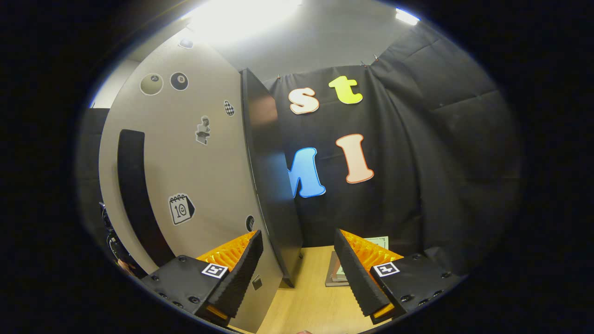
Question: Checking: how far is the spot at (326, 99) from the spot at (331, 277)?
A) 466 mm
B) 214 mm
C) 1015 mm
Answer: C

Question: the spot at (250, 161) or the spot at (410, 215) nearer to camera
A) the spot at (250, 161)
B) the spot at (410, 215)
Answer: A

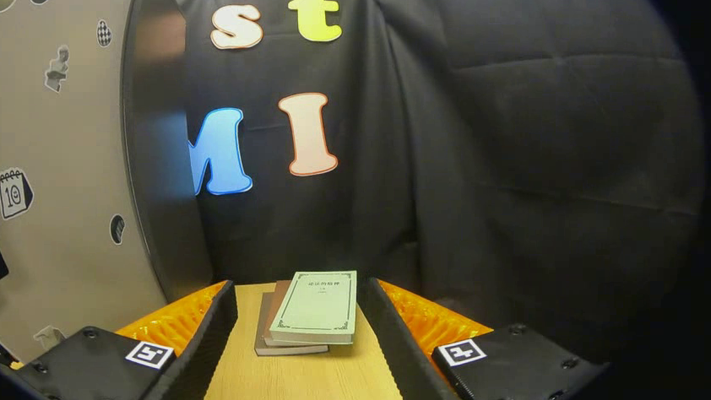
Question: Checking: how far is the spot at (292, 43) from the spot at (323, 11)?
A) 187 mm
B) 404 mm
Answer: A

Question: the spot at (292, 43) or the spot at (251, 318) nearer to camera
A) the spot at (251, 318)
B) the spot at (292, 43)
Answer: A

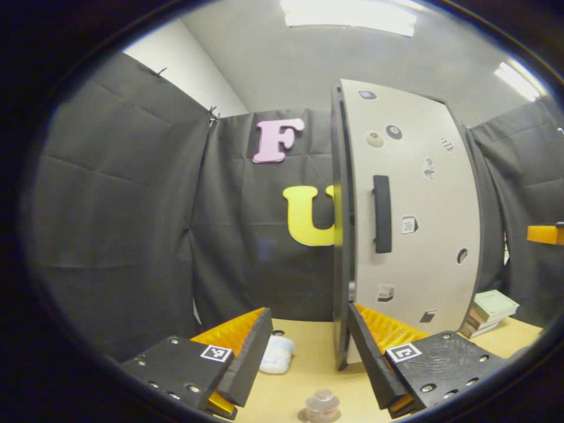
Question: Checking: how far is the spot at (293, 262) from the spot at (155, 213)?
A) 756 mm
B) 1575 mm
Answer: A

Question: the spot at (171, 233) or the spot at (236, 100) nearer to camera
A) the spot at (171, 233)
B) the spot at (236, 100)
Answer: A

